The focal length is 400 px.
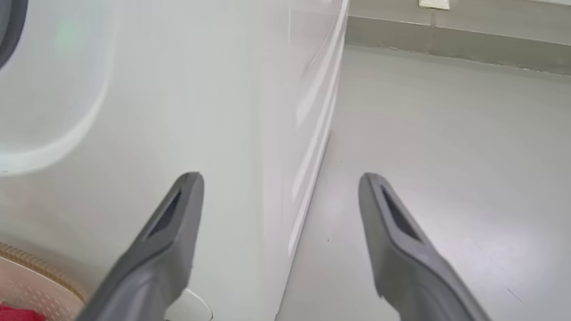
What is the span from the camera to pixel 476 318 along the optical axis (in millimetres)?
67

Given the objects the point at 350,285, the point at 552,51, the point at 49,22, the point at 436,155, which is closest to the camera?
the point at 49,22

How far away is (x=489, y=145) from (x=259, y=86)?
0.69 metres

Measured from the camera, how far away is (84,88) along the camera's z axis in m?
0.25

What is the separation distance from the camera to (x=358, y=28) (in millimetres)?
1007

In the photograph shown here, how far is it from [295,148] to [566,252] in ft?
1.61

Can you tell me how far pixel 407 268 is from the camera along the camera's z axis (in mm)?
79

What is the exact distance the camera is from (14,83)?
27.2 centimetres

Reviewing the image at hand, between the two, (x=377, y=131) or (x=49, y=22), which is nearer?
(x=49, y=22)

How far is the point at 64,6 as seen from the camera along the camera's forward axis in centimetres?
21.6

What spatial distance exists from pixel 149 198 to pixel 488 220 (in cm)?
54.1

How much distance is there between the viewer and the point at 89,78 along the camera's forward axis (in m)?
0.24

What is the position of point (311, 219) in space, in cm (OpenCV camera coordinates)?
(3.6, 9.1, 60.8)

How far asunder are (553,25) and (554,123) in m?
0.33

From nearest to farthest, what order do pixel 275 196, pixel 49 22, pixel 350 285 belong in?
1. pixel 49 22
2. pixel 275 196
3. pixel 350 285

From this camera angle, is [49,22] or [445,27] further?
[445,27]

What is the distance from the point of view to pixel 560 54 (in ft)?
3.04

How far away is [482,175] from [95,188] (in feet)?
2.08

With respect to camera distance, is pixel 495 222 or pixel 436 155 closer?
pixel 495 222

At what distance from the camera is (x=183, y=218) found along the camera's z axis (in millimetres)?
90

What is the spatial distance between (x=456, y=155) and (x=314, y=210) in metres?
0.30

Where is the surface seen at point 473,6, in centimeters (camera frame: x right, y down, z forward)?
(49.7, -41.2, 105.5)

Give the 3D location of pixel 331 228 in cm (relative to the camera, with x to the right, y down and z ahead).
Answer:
(6.7, 10.3, 59.9)
